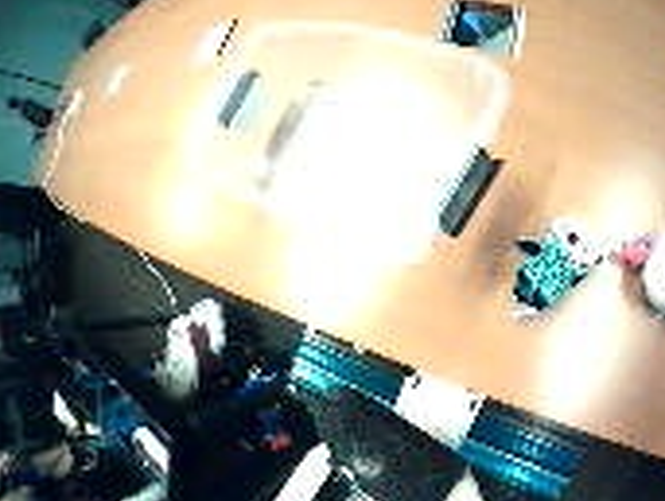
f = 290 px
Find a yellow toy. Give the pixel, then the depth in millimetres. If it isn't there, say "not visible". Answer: not visible
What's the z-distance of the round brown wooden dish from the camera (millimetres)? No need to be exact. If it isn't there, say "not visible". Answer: not visible
